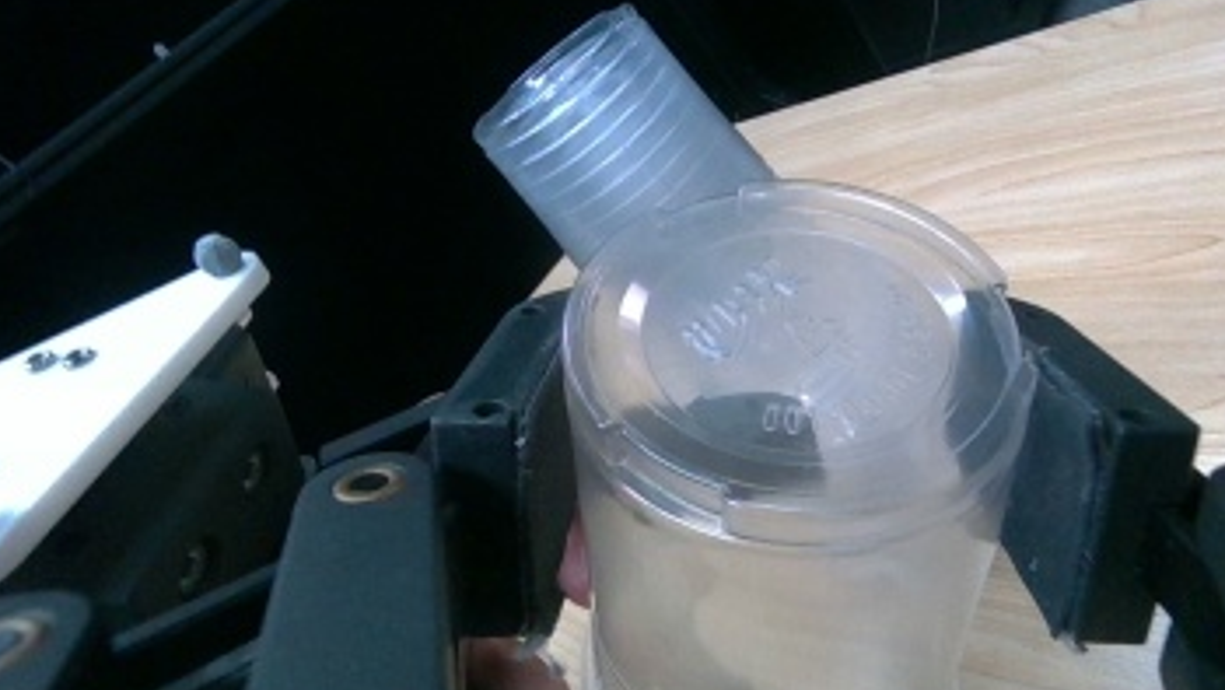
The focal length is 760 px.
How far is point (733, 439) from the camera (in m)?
0.083
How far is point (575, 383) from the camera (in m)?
0.087
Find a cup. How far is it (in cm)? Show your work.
Position in the image: (799, 376)
Endpoints: (579, 458), (1013, 458)
Span in pixels = 1013 - 579 = 434 px
Physical span: about 4.9 cm
Distance = focal length * physical span / span in pixels = 760 * 4.9 / 434 = 8.6 cm
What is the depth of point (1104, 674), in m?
0.190
